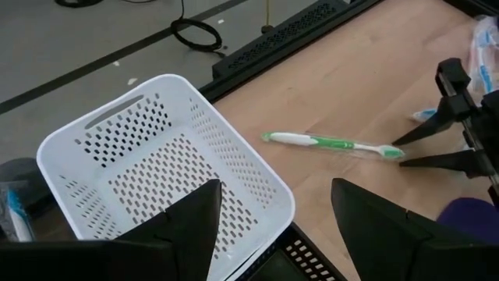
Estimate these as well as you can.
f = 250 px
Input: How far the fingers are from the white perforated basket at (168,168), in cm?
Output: Estimated at 21.7 centimetres.
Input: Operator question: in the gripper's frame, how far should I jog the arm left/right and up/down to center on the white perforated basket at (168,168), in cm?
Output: Move 10.9 centimetres to the left and 7.5 centimetres down.
